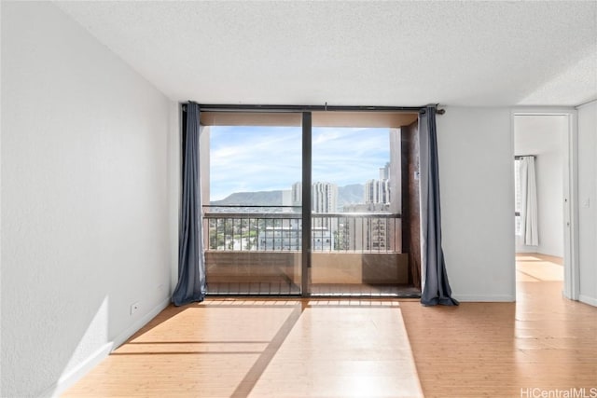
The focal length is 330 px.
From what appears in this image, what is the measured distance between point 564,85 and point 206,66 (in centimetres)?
352

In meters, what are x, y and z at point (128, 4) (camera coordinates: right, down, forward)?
(-1.04, -1.19, 2.01)

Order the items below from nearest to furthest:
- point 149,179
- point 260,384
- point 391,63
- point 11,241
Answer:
point 11,241
point 260,384
point 391,63
point 149,179

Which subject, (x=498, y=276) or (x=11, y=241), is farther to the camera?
(x=498, y=276)

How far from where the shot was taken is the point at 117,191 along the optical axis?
2.74 metres

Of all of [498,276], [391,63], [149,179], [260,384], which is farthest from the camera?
[498,276]

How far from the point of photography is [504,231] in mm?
4090

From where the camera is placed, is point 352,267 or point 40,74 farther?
point 352,267

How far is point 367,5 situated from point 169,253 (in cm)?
333

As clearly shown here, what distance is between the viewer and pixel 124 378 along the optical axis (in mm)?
2281

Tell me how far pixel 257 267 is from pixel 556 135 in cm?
559

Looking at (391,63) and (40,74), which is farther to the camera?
(391,63)

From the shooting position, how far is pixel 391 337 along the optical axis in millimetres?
2953

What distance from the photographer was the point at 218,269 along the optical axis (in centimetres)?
423

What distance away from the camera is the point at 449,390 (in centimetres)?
215

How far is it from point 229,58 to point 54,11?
45.4 inches

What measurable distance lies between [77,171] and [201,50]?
1.28 m

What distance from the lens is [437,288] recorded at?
393 cm

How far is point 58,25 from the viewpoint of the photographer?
2057 millimetres

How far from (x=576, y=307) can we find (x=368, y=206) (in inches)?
103

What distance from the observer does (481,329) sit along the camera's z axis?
3.15 meters

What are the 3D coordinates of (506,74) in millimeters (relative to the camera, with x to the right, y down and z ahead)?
(1913, -1147, 3023)

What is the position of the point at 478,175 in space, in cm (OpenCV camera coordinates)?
(225, -29, 411)
